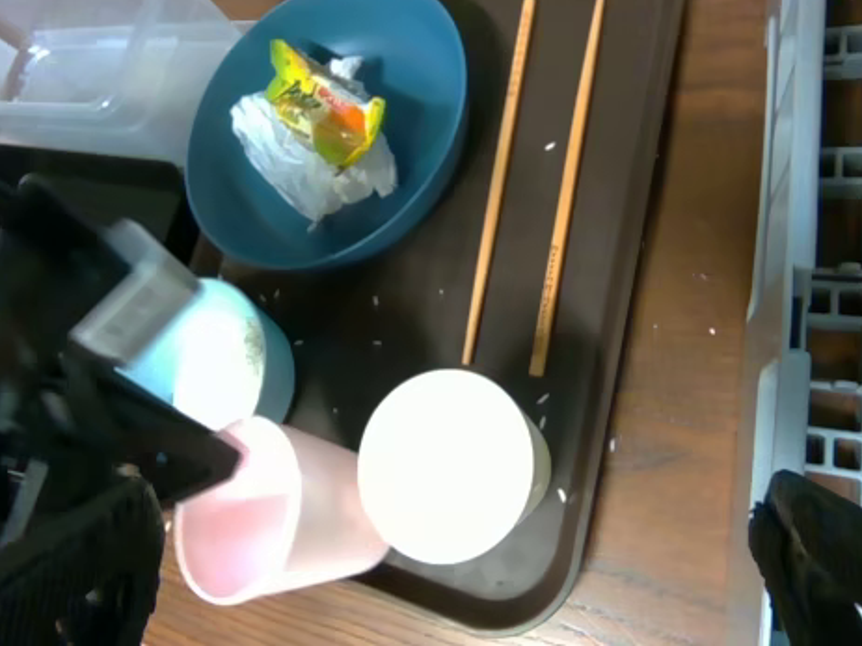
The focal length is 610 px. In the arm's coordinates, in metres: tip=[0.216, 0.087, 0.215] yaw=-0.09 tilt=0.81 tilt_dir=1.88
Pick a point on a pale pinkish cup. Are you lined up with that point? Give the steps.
Pale pinkish cup: pixel (241, 533)
Going straight down, the gripper lands at: (624, 506)
Gap right in the image ≈ -0.158 m
Gap up in the image ≈ -0.012 m
Image right, in the arm's axes = (cos(yaw), sin(yaw)) = (cos(-0.09), sin(-0.09)) = (0.996, -0.090)
Image up, in the arm's axes = (-sin(yaw), cos(yaw)) = (0.090, 0.996)
Move = gap right · image right + gap up · image up = -0.158 · (0.996, -0.090) + (-0.012) · (0.090, 0.996) = (-0.158, 0.002) m
Goal = tip + move = (0.216, 0.087) + (-0.158, 0.002) = (0.058, 0.089) m
Distance to move = √((-0.158)² + 0.002²) = 0.158 m
Lined up (within 0.02 m)? 0.158 ≥ 0.02, so no
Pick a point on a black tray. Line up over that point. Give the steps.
Black tray: pixel (373, 345)
Going straight down, the gripper lands at: (624, 506)
Gap right in the image ≈ -0.139 m
Gap up in the image ≈ 0.092 m
Image right, in the arm's axes = (cos(yaw), sin(yaw)) = (cos(-0.09), sin(-0.09)) = (0.996, -0.090)
Image up, in the arm's axes = (-sin(yaw), cos(yaw)) = (0.090, 0.996)
Move = gap right · image right + gap up · image up = -0.139 · (0.996, -0.090) + 0.092 · (0.090, 0.996) = (-0.130, 0.104) m
Goal = tip + move = (0.216, 0.087) + (-0.130, 0.104) = (0.086, 0.191) m
Distance to move = √((-0.130)² + 0.104²) = 0.166 m
Lined up already (within 0.02 m)? 0.166 ≥ 0.02, so no
